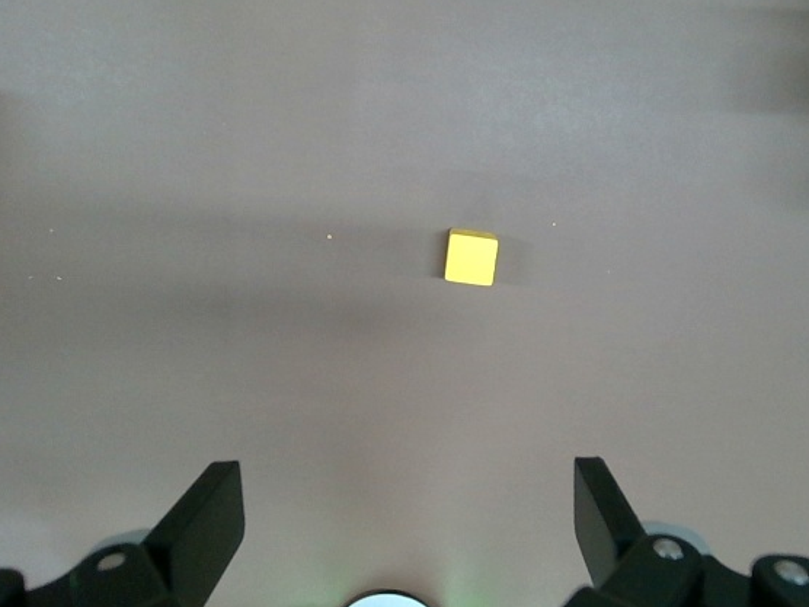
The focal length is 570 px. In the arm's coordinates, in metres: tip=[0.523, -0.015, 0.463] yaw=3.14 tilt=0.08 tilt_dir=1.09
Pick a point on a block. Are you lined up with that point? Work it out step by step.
Block: pixel (470, 258)
Spot straight below the gripper: (446, 242)
Error right in the picture: about 0.026 m
Error up in the picture: about -0.010 m
Picture right, in the arm's axes = (cos(yaw), sin(yaw)) = (cos(3.14), sin(3.14)) = (-1.000, 0.002)
Picture up, in the arm's axes = (-sin(yaw), cos(yaw)) = (-0.002, -1.000)
Move = error right * picture right + error up * picture up = 0.026 * (-1.000, 0.002) + (-0.010) * (-0.002, -1.000) = (-0.026, 0.010) m
Target = tip + move = (0.523, -0.015) + (-0.026, 0.010) = (0.497, -0.005) m
Length of the move = sqrt((-0.026)^2 + 0.010^2) = 0.028 m
Lined up (within 0.02 m)? 0.028 >= 0.02, so no
